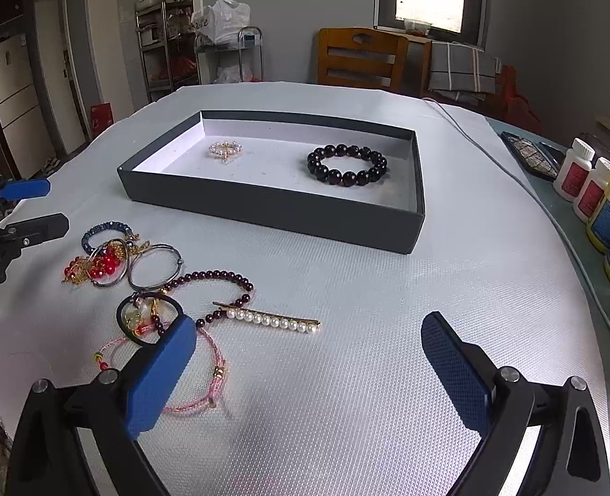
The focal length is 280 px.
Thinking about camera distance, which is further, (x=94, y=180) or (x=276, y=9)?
(x=276, y=9)

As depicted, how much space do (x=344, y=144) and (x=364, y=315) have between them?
215 mm

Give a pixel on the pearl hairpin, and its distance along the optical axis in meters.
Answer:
(273, 321), 0.173 meters

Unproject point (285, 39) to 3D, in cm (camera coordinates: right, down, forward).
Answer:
(-9.4, -101.1, 108.5)

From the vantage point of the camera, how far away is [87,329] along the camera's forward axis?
0.519 feet

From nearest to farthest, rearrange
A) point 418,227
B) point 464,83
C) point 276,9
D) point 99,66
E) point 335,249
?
point 418,227
point 335,249
point 464,83
point 276,9
point 99,66

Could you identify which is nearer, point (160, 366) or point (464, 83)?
point (160, 366)

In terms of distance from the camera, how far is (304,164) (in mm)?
305

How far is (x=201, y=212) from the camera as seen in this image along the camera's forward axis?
0.25 metres

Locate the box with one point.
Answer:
[264, 215]

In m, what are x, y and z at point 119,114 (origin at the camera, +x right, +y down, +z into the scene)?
(-1.634, -1.157, 1.857)

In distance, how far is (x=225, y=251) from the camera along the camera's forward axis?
8.53 inches

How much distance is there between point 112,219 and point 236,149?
16.9 centimetres

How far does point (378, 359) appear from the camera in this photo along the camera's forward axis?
15.5 cm

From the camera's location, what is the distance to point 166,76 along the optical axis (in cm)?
199.1

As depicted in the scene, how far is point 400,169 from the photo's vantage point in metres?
0.30

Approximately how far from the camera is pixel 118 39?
1.48 m

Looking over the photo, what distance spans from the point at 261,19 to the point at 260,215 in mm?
1356

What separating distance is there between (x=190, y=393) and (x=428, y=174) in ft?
1.05
